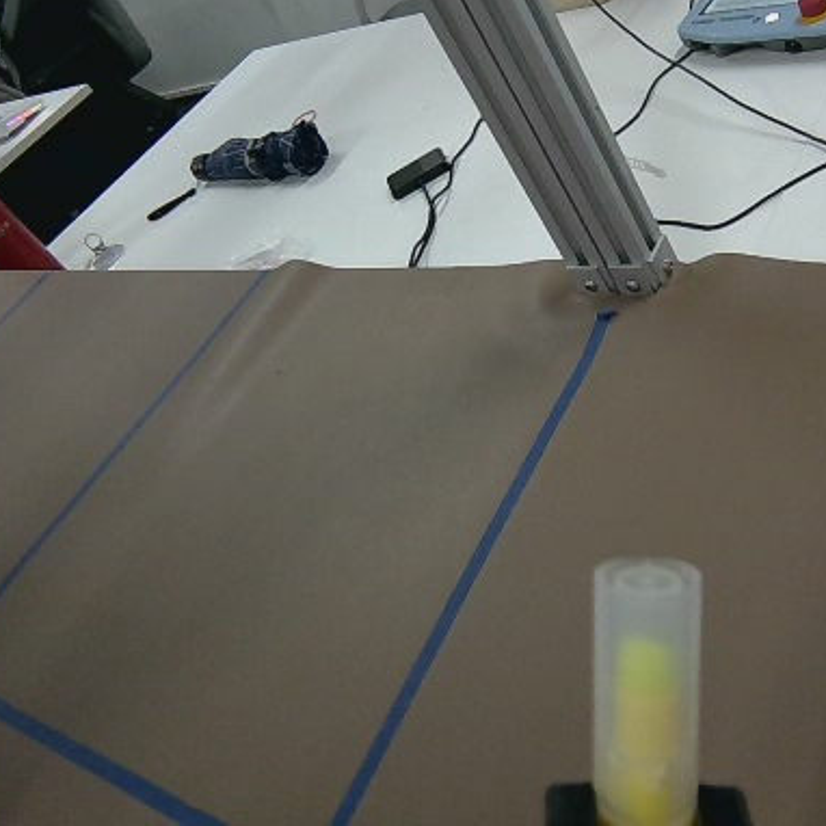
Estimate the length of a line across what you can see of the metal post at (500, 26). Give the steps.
Actual size ≈ 6.4 cm
Endpoints: (448, 54), (546, 3)
Size in the image = √((546 − 448)² + (54 − 3)²) = 110 px
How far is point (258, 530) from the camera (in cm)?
64.9
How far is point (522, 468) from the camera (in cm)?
58.4
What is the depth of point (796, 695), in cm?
41.6
